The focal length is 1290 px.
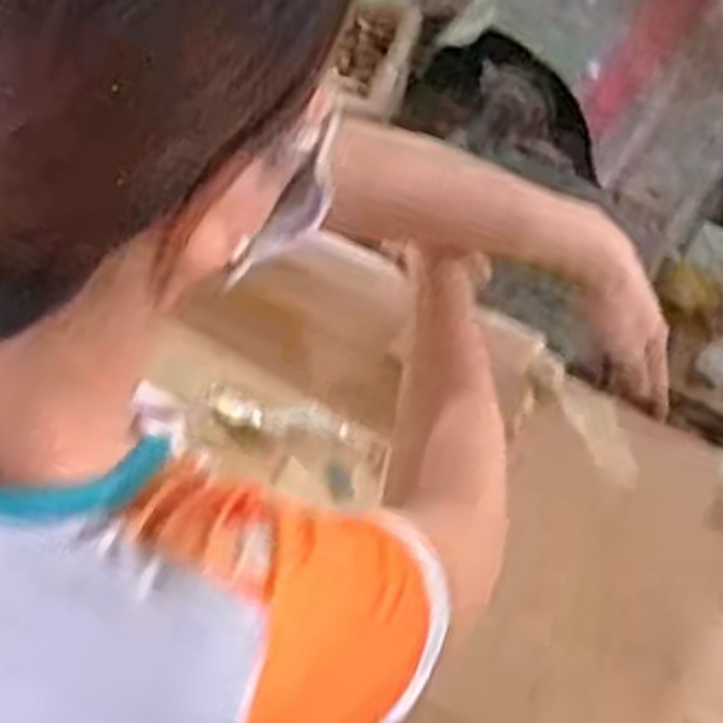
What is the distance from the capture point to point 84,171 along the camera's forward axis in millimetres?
373

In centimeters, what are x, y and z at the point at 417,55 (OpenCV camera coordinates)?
(5.2, -28.2, 118.2)

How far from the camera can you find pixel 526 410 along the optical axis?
0.94m

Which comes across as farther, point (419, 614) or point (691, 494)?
point (691, 494)

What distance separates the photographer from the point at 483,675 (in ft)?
2.74

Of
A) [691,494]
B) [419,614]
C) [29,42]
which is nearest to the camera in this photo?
[29,42]

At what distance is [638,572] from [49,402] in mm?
500

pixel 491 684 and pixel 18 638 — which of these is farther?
pixel 491 684

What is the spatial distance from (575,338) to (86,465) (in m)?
0.66

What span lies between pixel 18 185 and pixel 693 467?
2.158ft

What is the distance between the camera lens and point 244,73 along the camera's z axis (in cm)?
37.6

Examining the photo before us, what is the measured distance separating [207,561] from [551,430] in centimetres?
49.6

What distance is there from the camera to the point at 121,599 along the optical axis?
0.46m

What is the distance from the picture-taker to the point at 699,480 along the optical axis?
3.019ft

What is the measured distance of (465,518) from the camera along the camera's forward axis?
0.74 m

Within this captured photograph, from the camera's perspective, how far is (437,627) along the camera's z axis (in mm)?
615

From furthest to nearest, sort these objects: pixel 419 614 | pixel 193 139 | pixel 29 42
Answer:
1. pixel 419 614
2. pixel 193 139
3. pixel 29 42

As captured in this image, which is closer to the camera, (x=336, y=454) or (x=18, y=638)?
(x=18, y=638)

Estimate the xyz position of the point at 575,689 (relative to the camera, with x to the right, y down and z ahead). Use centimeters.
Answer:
(13.2, 20.2, 83.2)

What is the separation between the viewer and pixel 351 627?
540 millimetres

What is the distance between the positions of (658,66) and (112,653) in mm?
852

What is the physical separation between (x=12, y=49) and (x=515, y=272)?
0.83 meters

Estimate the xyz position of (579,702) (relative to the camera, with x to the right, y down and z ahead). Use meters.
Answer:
(0.133, 0.209, 0.827)
